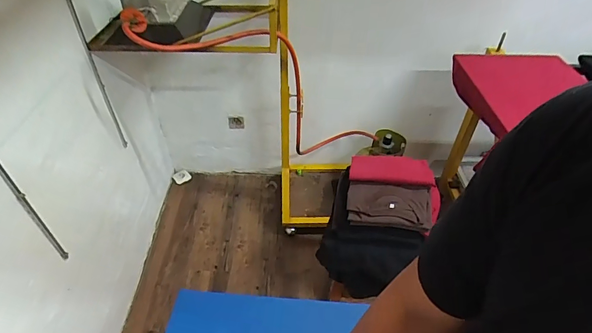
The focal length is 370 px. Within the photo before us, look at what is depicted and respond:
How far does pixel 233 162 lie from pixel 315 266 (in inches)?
29.86

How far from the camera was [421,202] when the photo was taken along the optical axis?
3.751 feet

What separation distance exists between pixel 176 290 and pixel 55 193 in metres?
0.69

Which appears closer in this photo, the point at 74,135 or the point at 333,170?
the point at 74,135

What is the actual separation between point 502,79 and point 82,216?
1.56 metres

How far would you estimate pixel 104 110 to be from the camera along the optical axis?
1.33 m

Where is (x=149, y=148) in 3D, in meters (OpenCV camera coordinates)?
(-0.673, -0.083, 1.731)

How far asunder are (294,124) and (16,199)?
1.03m

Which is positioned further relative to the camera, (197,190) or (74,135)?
(197,190)

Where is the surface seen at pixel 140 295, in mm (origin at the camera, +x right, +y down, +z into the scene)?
(-656, 544, 1595)

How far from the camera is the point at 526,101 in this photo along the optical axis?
1.48m

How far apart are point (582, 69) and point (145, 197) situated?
197.1 centimetres

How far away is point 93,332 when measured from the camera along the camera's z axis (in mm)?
1278

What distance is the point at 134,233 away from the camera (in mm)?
1601

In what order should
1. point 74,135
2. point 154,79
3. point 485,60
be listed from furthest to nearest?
point 154,79, point 485,60, point 74,135

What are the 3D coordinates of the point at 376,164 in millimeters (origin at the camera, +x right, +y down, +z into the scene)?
(268, -7, 1241)

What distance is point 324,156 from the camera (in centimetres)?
195.2

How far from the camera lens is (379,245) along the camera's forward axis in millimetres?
1138

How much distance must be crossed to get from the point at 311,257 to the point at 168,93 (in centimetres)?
98.3

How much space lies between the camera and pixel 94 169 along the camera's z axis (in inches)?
50.61

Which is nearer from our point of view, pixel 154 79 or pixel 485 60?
pixel 485 60

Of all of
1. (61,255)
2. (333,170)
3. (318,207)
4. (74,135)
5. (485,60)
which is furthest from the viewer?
(333,170)

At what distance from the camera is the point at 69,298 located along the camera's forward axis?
112.0 centimetres
